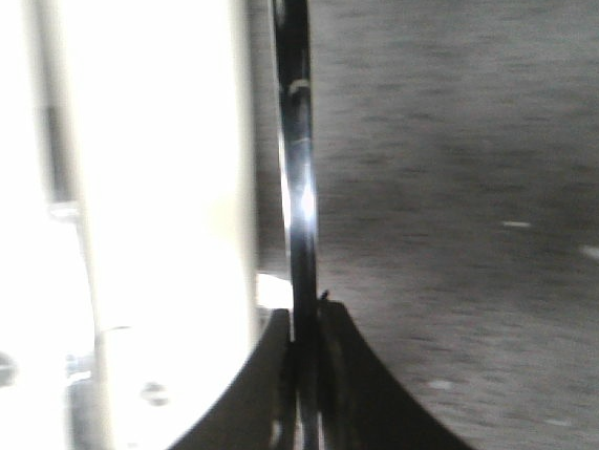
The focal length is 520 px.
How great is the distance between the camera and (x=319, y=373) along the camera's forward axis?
0.308ft

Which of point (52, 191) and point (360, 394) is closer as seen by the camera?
point (360, 394)

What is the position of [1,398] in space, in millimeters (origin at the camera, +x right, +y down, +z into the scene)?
(-118, 69, 210)

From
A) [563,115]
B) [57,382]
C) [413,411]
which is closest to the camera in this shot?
[413,411]

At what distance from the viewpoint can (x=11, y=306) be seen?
20.4cm

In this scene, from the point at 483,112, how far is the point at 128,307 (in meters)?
0.152

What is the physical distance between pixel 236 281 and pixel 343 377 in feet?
0.376

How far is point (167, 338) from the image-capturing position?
0.202 m

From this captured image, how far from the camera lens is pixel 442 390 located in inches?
7.90

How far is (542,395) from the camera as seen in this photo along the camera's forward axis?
0.652 ft

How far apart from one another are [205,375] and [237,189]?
7.4 cm

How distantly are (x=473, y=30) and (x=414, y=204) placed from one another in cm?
6.5

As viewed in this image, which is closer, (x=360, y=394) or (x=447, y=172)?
(x=360, y=394)

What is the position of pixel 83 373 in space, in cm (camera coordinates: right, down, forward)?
(-8.4, 5.8, 20.6)

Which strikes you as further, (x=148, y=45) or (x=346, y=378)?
(x=148, y=45)

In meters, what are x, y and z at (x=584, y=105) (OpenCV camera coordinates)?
(0.102, -0.043, 0.184)

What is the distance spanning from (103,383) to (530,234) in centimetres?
17.2

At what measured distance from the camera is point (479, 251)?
0.635 feet

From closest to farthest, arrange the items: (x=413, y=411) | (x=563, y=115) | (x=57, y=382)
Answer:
(x=413, y=411)
(x=563, y=115)
(x=57, y=382)

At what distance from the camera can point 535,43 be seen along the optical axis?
0.183m

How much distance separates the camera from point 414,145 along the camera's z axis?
0.190 metres

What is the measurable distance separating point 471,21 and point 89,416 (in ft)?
0.682

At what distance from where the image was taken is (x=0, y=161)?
0.646 feet
